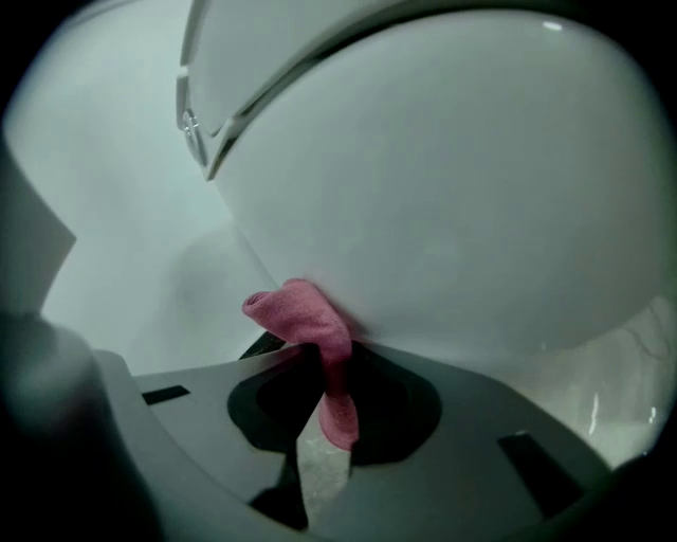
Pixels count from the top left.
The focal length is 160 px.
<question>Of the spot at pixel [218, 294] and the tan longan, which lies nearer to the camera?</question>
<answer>I can't see the tan longan here.</answer>
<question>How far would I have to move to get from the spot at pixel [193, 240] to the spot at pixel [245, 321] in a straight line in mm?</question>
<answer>Roughly 225 mm.</answer>
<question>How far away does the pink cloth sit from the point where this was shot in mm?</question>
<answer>Roughly 100 mm.</answer>
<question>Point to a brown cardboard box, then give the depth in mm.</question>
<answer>There isn't a brown cardboard box in this view.</answer>
